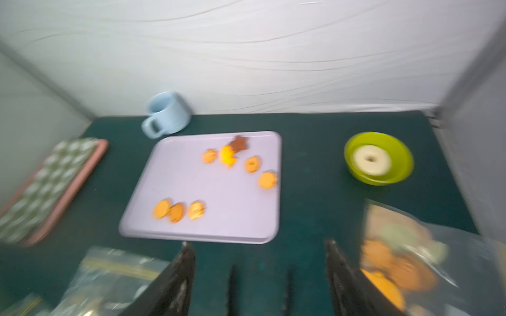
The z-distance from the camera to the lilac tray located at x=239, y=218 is 0.396 m.
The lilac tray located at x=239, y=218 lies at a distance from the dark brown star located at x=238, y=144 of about 0.190 m.
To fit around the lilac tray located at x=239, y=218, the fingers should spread 0.284 m.
